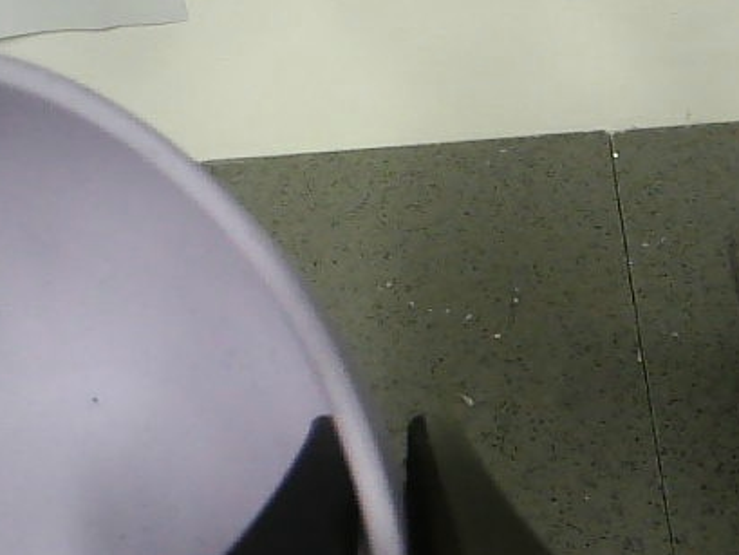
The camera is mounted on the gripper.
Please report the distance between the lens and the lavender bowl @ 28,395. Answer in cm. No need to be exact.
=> Around 15 cm.
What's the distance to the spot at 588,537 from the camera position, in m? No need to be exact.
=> Around 0.41 m.
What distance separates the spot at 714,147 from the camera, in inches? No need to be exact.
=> Around 21 in.
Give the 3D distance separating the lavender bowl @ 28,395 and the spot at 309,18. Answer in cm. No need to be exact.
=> Around 42 cm.
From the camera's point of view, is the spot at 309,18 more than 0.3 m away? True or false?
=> True.
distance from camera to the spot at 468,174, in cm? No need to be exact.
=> Around 57 cm.
